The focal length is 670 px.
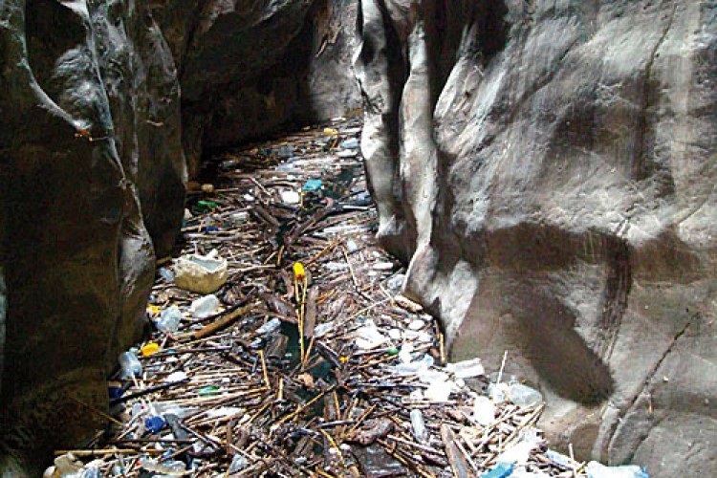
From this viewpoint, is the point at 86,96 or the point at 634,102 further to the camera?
the point at 86,96

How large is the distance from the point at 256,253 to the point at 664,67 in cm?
322

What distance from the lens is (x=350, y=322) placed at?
3.95 metres

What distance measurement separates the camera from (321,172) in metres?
6.60

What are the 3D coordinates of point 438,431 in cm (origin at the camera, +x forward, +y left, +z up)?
(300, -36, -86)

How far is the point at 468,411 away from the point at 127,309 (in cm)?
185

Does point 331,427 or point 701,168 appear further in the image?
point 331,427

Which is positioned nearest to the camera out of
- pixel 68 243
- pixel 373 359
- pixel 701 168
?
pixel 701 168

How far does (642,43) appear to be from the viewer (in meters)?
2.36

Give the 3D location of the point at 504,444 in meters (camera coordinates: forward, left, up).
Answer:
(2.88, -0.62, -0.87)

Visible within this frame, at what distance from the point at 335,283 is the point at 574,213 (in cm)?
205

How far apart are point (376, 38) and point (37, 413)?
3.46m

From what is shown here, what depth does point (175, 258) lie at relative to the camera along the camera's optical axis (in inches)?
190

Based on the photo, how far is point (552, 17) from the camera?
2771 mm

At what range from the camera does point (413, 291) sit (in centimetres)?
402

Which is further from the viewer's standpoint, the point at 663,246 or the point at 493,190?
the point at 493,190

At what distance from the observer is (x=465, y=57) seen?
349cm

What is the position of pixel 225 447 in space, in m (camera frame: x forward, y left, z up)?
(2.93, 0.58, -0.91)

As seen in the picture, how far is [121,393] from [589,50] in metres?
2.64

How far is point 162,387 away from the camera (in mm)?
3371

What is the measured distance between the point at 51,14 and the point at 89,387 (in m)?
1.60

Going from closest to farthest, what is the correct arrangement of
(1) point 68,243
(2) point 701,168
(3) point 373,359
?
(2) point 701,168
(1) point 68,243
(3) point 373,359

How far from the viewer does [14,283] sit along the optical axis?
8.60 feet
